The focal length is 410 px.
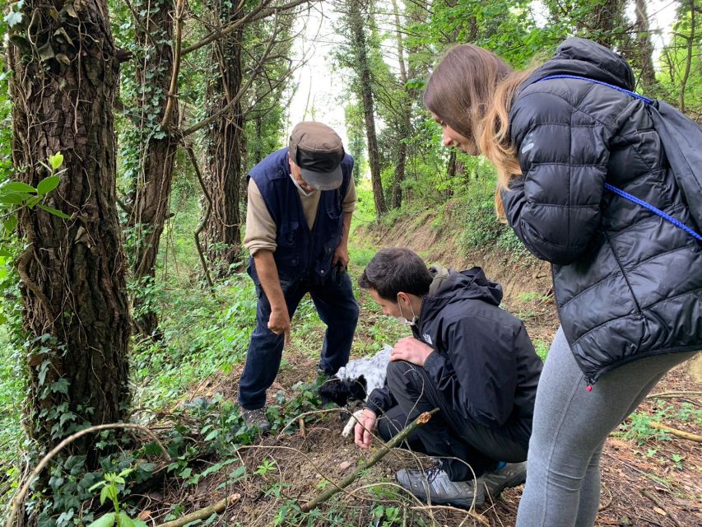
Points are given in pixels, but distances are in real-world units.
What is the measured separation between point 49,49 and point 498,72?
2132 millimetres

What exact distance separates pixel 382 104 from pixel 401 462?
14249 millimetres

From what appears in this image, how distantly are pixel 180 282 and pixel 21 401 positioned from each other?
3.88 m

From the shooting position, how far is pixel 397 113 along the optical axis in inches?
570

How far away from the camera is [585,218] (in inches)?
41.1

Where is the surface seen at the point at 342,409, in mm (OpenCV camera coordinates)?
(-43, 756, 2123)

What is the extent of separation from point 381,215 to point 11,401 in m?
13.3

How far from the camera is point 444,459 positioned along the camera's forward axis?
1.96 m

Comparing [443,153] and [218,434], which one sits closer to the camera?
[218,434]

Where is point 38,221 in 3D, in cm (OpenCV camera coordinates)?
(-160, -22, 210)

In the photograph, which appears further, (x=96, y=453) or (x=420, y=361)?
(x=96, y=453)

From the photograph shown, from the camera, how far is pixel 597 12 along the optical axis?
18.4 feet

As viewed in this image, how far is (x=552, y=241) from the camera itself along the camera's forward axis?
1.08 meters

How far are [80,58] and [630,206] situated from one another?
256 cm

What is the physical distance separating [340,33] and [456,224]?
7.41 m

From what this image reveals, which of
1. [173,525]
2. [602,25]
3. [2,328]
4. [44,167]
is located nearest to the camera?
[173,525]

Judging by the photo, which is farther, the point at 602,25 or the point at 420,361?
the point at 602,25

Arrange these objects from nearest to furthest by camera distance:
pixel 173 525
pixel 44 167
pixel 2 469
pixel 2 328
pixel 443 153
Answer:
1. pixel 173 525
2. pixel 44 167
3. pixel 2 469
4. pixel 2 328
5. pixel 443 153

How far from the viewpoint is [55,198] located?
2.10 meters

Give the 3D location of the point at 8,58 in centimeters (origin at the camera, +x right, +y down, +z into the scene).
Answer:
(-172, -103, 206)

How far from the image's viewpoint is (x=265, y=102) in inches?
405

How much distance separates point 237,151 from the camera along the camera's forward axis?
666cm

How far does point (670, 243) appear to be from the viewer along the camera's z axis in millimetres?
980
